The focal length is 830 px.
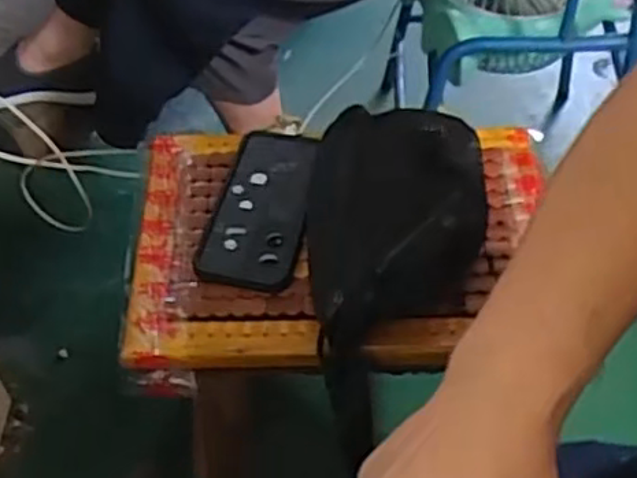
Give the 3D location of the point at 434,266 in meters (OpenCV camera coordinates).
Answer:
(0.087, 0.020, 0.631)

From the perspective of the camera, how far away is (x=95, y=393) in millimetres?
1145

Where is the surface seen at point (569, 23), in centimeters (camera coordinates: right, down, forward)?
(30.3, -26.2, 102.2)

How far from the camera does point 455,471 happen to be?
0.35 metres

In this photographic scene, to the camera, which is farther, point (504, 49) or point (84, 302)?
point (84, 302)

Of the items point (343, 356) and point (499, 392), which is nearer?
point (499, 392)

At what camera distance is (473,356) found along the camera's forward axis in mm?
375

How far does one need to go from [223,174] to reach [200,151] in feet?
0.15

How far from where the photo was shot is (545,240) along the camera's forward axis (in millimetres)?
378

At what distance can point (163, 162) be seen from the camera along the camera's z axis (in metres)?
0.75

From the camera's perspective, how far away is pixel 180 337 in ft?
2.06

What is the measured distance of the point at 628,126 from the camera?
1.281 feet

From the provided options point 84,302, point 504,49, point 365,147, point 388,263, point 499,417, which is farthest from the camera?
point 84,302

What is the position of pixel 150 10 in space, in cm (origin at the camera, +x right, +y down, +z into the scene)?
(-19.8, -26.9, 95.1)

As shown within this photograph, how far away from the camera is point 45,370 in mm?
1135

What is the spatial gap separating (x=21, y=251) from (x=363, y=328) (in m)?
0.82

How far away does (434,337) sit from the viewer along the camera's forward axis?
637 millimetres

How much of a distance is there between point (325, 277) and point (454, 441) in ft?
0.92

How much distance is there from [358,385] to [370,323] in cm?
5.5

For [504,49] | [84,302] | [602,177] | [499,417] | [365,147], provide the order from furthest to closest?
[84,302] > [504,49] > [365,147] > [602,177] > [499,417]

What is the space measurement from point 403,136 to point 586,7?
515 mm

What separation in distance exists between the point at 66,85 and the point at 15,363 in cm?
47.3

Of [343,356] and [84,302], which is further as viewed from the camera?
[84,302]
